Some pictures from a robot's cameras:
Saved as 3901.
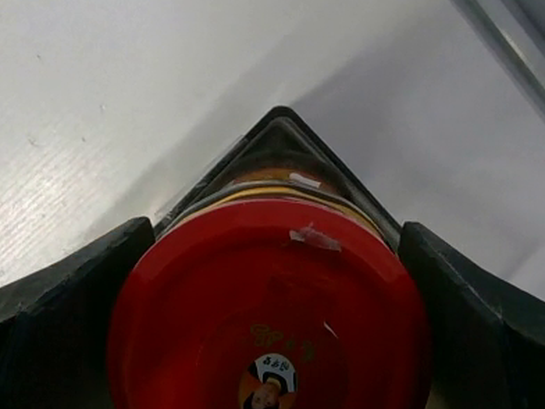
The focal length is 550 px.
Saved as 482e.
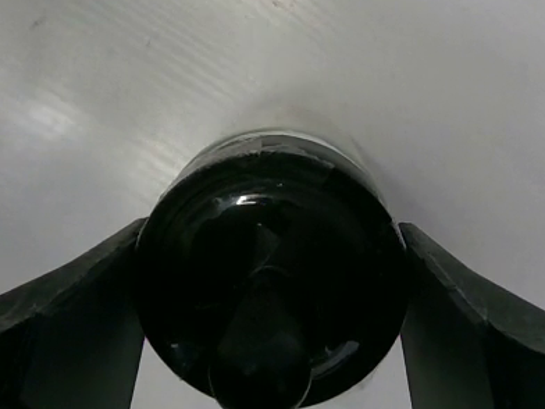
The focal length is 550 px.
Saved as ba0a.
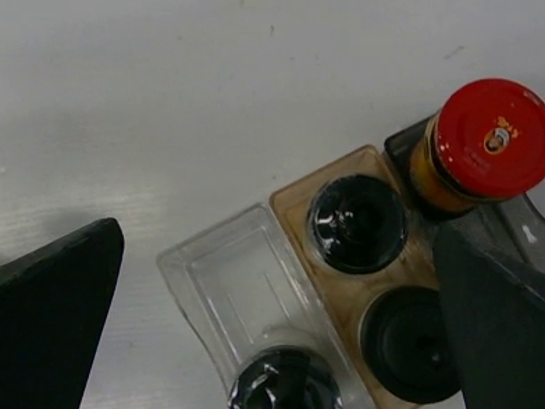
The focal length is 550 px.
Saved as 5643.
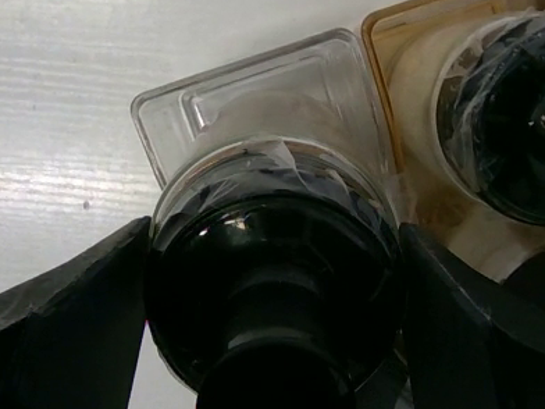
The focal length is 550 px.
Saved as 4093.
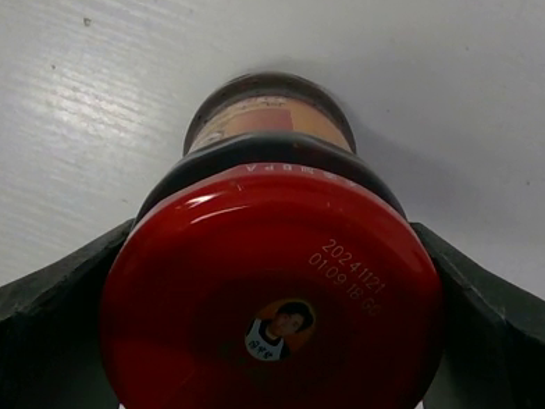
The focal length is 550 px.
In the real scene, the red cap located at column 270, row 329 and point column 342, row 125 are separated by twelve centimetres, point to point.
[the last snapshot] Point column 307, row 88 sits twenty-one centimetres from the camera.
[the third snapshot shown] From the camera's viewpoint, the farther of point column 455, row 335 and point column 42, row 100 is point column 42, row 100.
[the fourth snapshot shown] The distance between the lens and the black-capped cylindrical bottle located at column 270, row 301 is ten centimetres.
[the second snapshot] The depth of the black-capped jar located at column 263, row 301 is nine centimetres.
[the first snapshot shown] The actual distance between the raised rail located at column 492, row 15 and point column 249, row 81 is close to thirteen centimetres.
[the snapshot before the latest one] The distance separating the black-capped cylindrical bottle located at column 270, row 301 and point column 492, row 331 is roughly four centimetres.
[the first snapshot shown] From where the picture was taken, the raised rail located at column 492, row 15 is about twenty-seven centimetres away.
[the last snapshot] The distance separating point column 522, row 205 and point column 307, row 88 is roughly eleven centimetres.
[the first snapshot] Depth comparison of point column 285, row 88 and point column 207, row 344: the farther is point column 285, row 88.
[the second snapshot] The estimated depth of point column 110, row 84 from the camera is twenty-four centimetres.
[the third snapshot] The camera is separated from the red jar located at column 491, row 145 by twenty-eight centimetres.
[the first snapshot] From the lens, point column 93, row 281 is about eleven centimetres away.
